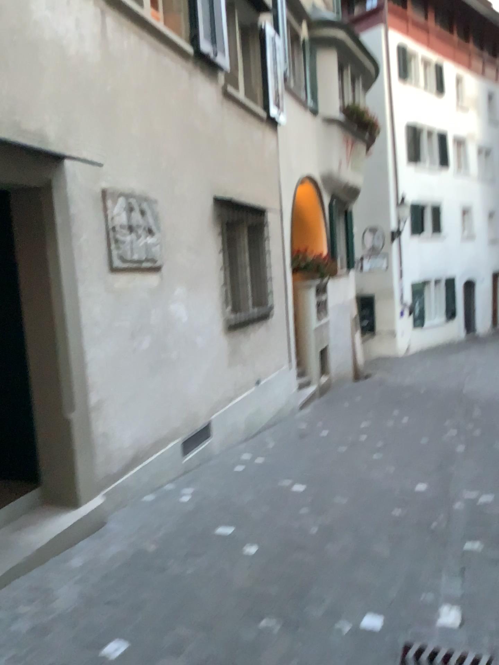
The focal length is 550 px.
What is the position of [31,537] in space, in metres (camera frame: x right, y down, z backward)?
(-1.32, 1.29, -3.35)

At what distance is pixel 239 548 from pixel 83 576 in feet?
3.19

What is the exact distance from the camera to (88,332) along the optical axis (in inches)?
153

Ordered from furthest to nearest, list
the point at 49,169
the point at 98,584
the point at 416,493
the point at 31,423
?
the point at 416,493, the point at 31,423, the point at 49,169, the point at 98,584

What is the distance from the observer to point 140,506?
169 inches

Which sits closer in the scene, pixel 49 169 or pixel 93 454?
pixel 49 169

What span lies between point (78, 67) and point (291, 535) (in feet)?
11.6

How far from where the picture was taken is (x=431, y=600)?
2.91m

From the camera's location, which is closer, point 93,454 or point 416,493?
point 93,454

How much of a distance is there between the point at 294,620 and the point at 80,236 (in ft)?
8.96

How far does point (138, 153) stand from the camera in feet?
14.9

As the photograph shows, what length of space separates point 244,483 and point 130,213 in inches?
100

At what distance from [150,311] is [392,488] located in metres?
2.61

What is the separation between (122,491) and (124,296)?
1.55m

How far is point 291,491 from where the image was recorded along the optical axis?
15.6 ft

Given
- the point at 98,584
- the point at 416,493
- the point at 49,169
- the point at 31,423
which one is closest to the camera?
the point at 98,584

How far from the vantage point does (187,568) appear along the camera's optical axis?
3199 mm

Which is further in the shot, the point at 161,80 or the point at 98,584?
the point at 161,80

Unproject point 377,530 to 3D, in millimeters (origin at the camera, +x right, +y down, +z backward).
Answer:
(911, 1453, -3902)

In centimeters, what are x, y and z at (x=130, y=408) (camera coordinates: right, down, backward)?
(-95, 67, -443)

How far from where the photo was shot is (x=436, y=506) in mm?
4363

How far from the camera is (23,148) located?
10.8 ft

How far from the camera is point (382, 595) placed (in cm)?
295
